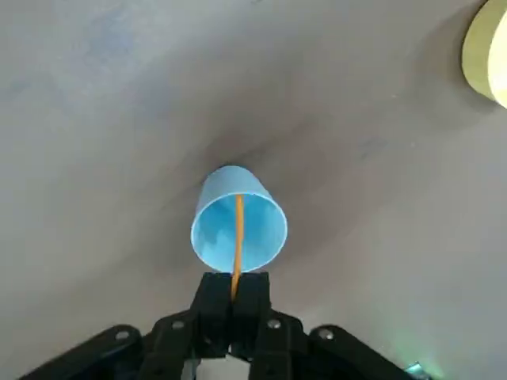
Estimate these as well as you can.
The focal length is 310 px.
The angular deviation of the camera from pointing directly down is 27°.
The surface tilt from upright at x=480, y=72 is 13°.
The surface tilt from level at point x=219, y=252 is 84°.
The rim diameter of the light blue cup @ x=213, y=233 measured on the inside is 7.1 cm.
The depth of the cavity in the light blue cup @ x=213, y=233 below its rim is 7.8 cm.
